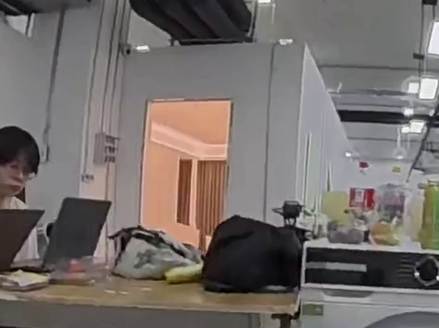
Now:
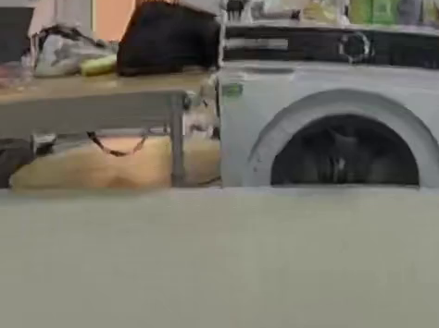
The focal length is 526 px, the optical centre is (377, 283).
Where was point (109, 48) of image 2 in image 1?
[190, 257]
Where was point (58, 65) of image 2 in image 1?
[141, 268]
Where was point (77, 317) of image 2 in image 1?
out of view
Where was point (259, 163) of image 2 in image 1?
out of view
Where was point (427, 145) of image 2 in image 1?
out of view
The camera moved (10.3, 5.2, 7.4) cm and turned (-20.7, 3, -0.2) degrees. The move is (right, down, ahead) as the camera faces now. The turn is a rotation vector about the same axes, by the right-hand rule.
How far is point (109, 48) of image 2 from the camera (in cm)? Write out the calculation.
Match in image 1: (190, 257)
Lens distortion: too large to triangulate
Depth ≈ 110.2 cm
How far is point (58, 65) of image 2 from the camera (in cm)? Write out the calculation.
Match in image 1: (141, 268)
Lens distortion: too large to triangulate
Depth ≈ 102.6 cm
